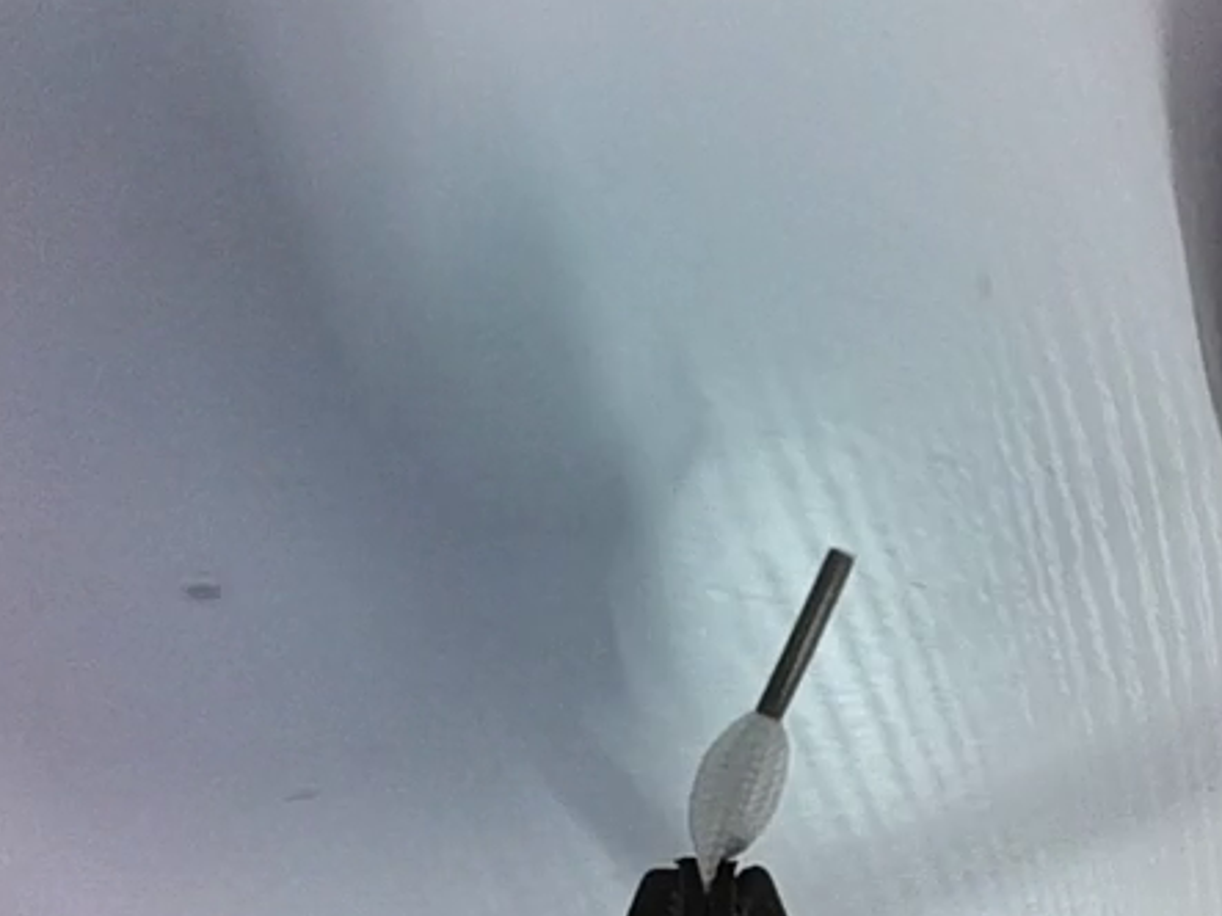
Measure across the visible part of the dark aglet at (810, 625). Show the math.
True span ~ 2.5 cm
Opposite edges: (770, 715), (843, 551)
Span in pixels = sqrt((843 - 770)**2 + (715 - 551)**2) = 180 px
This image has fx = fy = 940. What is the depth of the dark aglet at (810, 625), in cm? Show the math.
Depth = focal length * true span / span in pixels = 940 * 2.5 / 180 = 13.1 cm
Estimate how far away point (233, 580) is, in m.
0.11
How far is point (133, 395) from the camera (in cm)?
10.2
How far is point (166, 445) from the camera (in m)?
0.10
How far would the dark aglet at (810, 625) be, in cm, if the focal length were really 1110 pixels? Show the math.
Depth = focal length * true span / span in pixels = 1110 * 2.5 / 180 = 15.4 cm
